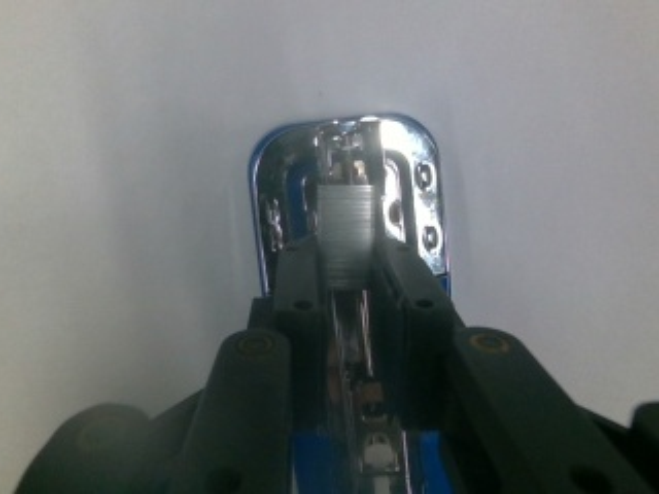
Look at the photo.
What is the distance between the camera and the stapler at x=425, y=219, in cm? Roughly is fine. That's 13 centimetres.
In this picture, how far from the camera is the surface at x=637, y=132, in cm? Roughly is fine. Maybe 14 centimetres.
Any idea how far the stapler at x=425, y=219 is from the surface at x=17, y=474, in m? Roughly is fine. About 0.16 metres, straight-line.
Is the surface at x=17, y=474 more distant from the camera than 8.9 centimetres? yes
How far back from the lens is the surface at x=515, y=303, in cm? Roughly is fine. Maybe 15 centimetres.
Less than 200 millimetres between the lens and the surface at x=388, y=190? yes
